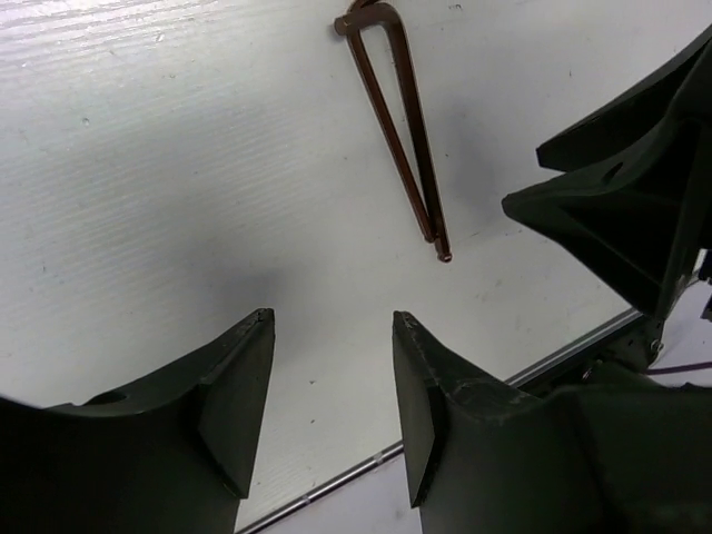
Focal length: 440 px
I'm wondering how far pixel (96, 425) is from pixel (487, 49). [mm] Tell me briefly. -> The distance from pixel (487, 49) to pixel (96, 425) is 269 mm.
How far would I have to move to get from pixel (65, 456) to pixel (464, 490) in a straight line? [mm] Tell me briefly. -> As the crow flies, pixel (65, 456) to pixel (464, 490) is 50 mm.
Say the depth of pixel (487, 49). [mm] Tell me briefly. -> Pixel (487, 49) lies at roughly 248 mm from the camera.
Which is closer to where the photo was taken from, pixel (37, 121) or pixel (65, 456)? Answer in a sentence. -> Comparing pixel (37, 121) with pixel (65, 456), the nearer to the camera is pixel (65, 456).
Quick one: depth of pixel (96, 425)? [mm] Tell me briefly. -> The image puts pixel (96, 425) at a depth of 47 mm.
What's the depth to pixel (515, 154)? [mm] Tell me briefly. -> The image puts pixel (515, 154) at a depth of 287 mm.
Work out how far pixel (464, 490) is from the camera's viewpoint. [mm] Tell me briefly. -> The camera sees pixel (464, 490) at a depth of 61 mm.
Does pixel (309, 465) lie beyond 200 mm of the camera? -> Yes.
